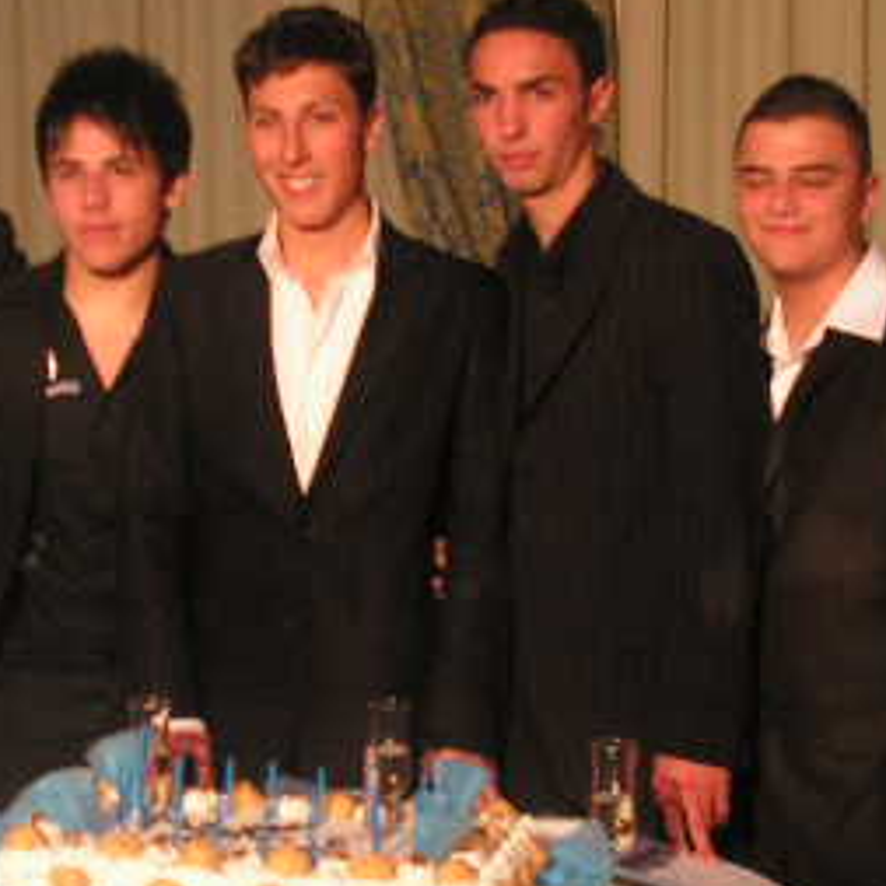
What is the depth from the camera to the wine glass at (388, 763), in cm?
338.6
